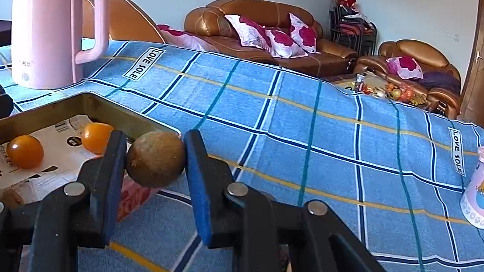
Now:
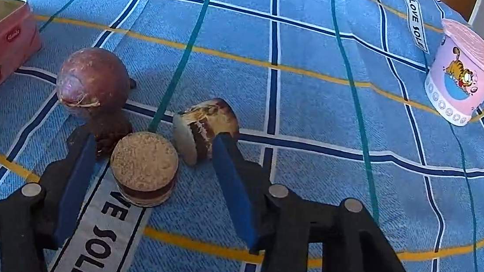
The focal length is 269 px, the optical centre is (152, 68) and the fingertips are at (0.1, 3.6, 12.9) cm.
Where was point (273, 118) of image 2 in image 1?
[364, 241]
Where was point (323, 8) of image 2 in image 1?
[390, 151]
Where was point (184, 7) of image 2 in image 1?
[292, 151]
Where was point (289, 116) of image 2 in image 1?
[373, 239]
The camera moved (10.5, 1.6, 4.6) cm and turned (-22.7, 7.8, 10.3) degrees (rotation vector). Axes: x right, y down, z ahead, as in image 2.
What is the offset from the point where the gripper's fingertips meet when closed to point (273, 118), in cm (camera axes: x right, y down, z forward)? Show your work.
Same point in image 1: (364, 241)
Lens distortion: too large to triangulate
Estimated depth ≈ 17.3 cm
Right of the camera ≈ 8.5 cm
Down from the camera ≈ 3.6 cm
From the fingertips = (right, down, depth) - fingertips = (8.5, 3.6, 17.3) - (0.1, 3.6, 12.9) = (8.4, 0.0, 4.4) cm
If I closed now, would that point be between the fingertips? no
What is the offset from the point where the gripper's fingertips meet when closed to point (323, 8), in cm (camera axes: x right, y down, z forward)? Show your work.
Same point in image 1: (390, 151)
Lens distortion: too large to triangulate
Estimated depth ≈ 27.0 cm
Right of the camera ≈ 20.4 cm
Down from the camera ≈ -7.1 cm
From the fingertips = (right, down, depth) - fingertips = (20.4, -7.1, 27.0) - (0.1, 3.6, 12.9) = (20.3, -10.7, 14.1) cm
If I closed now, would that point be between the fingertips? no
